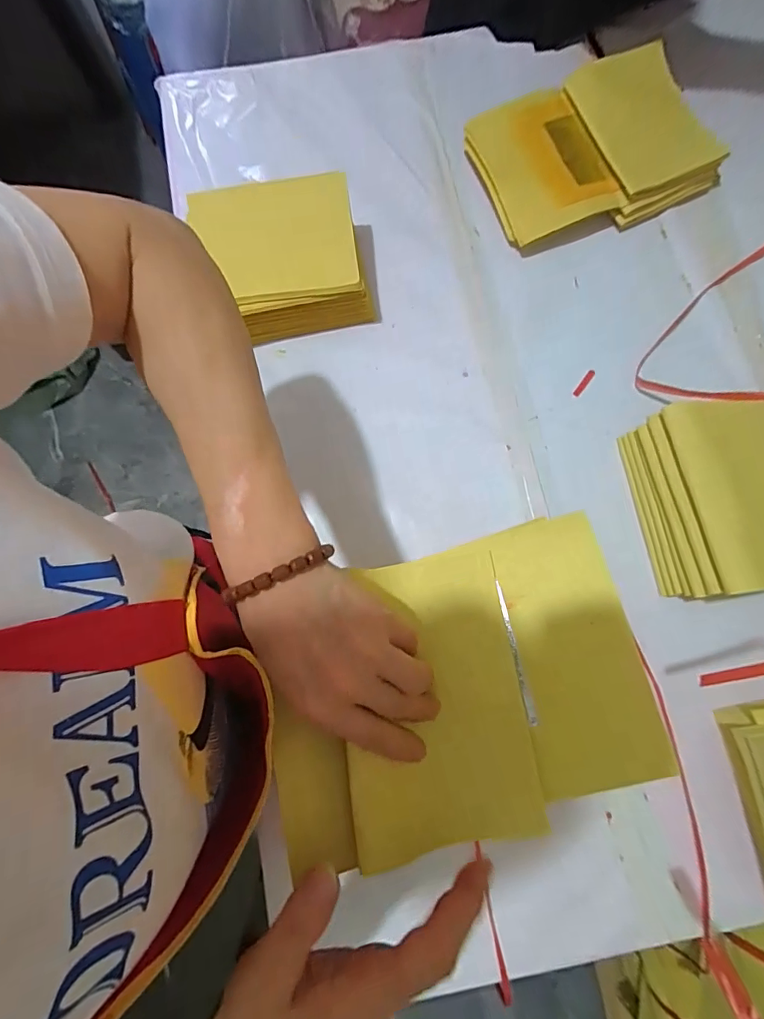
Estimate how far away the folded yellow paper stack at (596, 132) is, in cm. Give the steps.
Opposite edges: (508, 243), (722, 142)
Actual size ≈ 25.6 cm
Size in the image = √((722 − 508)² + (243 − 142)²) = 237 px
Focal length ≈ 470 px
Depth = focal length × actual size / size in the image = 470 × 25.6 / 237 = 50.8 cm
